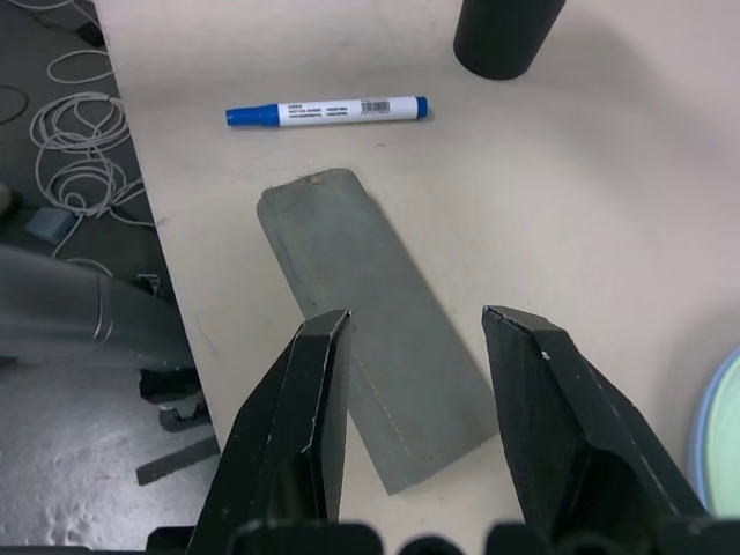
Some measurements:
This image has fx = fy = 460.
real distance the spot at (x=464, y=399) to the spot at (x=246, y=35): 27.4 cm
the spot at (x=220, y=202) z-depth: 25.0 cm
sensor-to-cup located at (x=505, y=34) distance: 28.4 cm
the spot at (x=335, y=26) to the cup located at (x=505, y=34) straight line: 12.0 cm
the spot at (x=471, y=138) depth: 29.3 cm
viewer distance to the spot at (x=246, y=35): 30.8 cm
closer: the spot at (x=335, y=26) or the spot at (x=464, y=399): The spot at (x=464, y=399)
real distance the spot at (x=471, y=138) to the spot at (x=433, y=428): 18.5 cm
